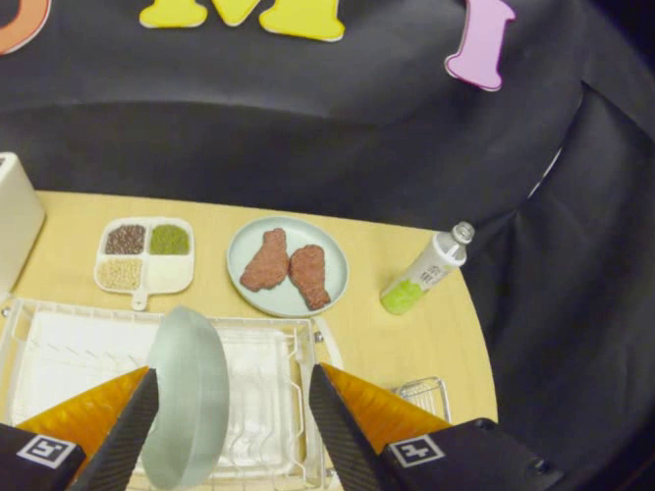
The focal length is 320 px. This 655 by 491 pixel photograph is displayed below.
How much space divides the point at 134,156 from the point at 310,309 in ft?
1.61

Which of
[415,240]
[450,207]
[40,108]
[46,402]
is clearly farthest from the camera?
[450,207]

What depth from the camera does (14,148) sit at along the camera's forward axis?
403 millimetres

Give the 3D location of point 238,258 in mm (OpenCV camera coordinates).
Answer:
(-143, 25, 497)

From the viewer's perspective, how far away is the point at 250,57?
440 mm

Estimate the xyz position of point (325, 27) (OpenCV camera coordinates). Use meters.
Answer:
(0.034, -0.421, 0.417)

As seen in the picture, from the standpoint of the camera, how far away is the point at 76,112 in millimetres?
410

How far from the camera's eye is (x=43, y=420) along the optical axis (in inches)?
2.17

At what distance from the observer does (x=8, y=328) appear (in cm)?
23.2

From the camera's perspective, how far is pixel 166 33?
1.172 feet

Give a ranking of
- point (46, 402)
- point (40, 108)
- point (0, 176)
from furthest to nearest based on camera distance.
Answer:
point (40, 108) > point (0, 176) > point (46, 402)

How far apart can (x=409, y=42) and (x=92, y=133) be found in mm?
653

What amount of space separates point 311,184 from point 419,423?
648 mm

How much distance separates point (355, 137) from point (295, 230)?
0.26 metres

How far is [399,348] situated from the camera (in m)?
0.49

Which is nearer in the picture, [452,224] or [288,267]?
[288,267]

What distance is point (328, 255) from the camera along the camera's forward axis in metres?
0.55

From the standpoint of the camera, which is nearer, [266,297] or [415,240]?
[266,297]

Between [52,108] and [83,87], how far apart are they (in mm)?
91

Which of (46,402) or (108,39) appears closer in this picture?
(46,402)

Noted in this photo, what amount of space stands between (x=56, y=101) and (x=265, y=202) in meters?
0.53

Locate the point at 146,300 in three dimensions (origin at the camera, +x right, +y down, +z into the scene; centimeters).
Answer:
(-25.2, 9.2, 39.0)

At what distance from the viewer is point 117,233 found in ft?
1.48
